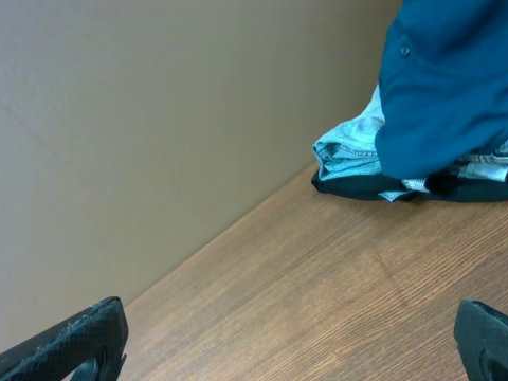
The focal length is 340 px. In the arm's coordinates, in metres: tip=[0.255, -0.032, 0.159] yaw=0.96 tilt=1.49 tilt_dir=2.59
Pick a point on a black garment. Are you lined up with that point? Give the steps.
Black garment: at (471, 191)
Spot straight below the gripper: below the picture
Offset right in the picture: about 0.083 m
Offset up in the picture: about 0.209 m
Picture right, in the arm's axes = (cos(yaw), sin(yaw)) = (cos(0.96), sin(0.96)) = (0.574, 0.819)
Picture up, in the arm's axes = (-sin(yaw), cos(yaw)) = (-0.819, 0.574)
Move = offset right * picture right + offset up * picture up = 0.083 * (0.574, 0.819) + 0.209 * (-0.819, 0.574) = (-0.124, 0.188) m
New position = tip + move = (0.255, -0.032) + (-0.124, 0.188) = (0.131, 0.156) m
Length of the move = sqrt((-0.124)^2 + 0.188^2) = 0.225 m
Lined up (within 0.02 m)? 0.225 >= 0.02, so no
